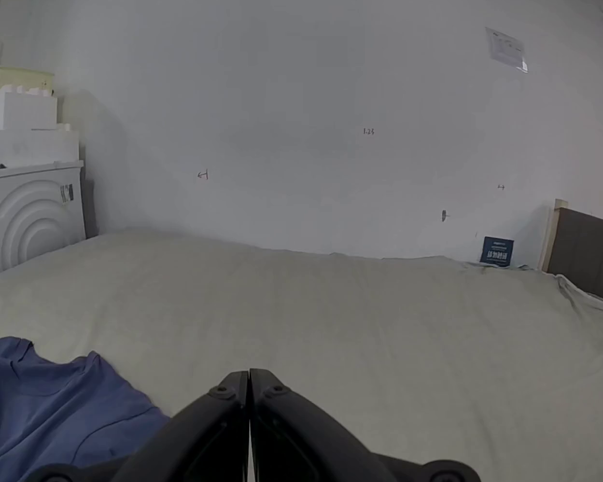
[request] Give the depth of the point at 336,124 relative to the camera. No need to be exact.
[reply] The point at 336,124 sits about 0.96 m away.
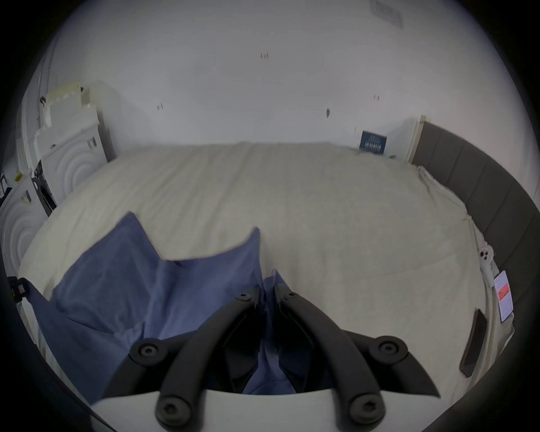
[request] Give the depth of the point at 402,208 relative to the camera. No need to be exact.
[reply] The point at 402,208 sits about 0.34 m away.
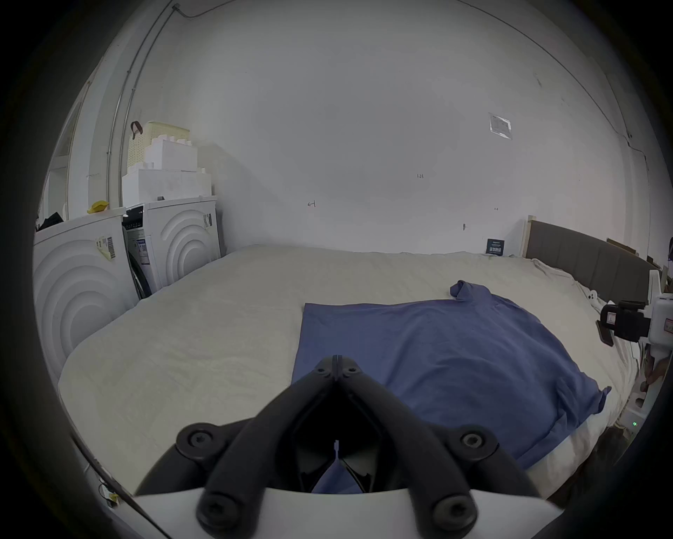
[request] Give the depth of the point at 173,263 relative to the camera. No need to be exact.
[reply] The point at 173,263 sits about 0.71 m away.
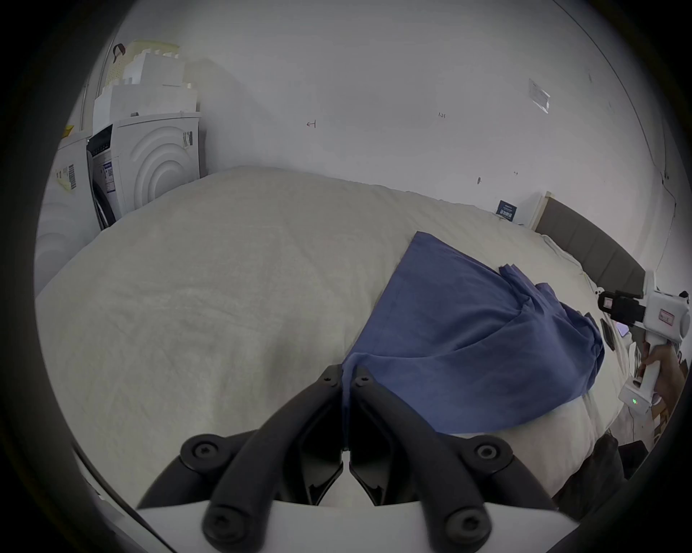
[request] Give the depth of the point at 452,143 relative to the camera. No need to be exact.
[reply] The point at 452,143 sits about 0.84 m away.
